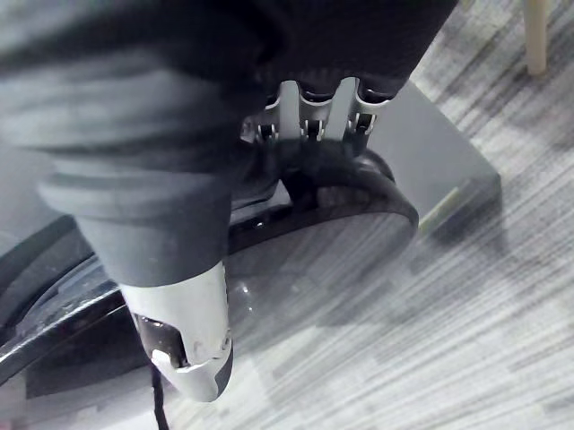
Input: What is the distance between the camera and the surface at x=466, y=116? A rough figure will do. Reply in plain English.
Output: Seen from the camera, the surface at x=466, y=116 lies at a depth of 20 in.
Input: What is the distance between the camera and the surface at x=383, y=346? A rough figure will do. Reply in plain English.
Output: Seen from the camera, the surface at x=383, y=346 lies at a depth of 25 in.
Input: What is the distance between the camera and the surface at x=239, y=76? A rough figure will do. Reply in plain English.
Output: Seen from the camera, the surface at x=239, y=76 lies at a depth of 2 in.
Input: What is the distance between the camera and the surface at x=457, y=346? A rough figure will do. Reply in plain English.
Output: Seen from the camera, the surface at x=457, y=346 lies at a depth of 21 in.
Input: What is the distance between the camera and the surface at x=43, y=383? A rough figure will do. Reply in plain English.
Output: Seen from the camera, the surface at x=43, y=383 lies at a depth of 8 in.
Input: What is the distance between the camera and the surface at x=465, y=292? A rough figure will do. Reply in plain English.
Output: Seen from the camera, the surface at x=465, y=292 lies at a depth of 21 in.
